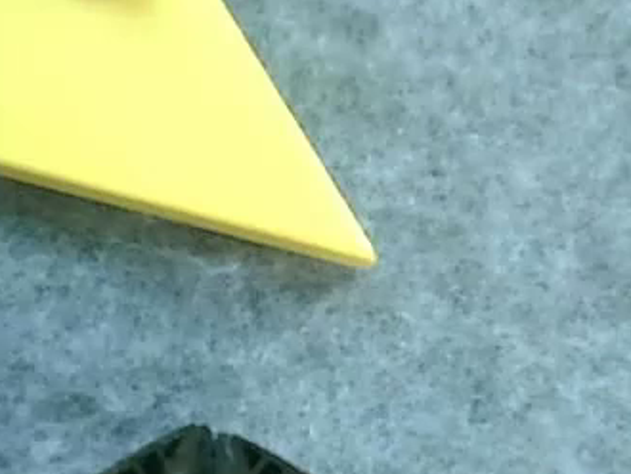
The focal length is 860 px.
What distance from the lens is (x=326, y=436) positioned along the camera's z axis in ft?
0.430

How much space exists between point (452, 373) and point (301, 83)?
5.2 centimetres

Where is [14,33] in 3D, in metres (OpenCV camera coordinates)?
(-0.043, -0.029, 0.124)

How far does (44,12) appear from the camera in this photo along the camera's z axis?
12.5cm

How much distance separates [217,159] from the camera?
12.5cm

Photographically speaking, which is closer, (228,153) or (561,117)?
(228,153)

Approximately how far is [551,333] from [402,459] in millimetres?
32

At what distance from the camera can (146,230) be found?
13.3cm

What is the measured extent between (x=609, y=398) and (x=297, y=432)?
50mm

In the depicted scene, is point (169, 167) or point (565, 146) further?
point (565, 146)

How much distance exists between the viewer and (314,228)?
4.95 inches

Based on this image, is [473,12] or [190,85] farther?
[473,12]

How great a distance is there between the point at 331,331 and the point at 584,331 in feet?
0.134

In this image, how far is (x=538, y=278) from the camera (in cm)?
14.1

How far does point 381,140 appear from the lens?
14.1 cm

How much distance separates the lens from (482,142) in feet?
0.470

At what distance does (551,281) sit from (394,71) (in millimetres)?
42

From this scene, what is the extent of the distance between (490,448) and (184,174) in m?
0.063

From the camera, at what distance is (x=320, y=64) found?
0.141 m

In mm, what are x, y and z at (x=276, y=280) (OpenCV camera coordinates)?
(-6, 7, 134)

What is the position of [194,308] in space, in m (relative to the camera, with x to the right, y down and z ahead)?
(-0.019, 0.011, 0.132)
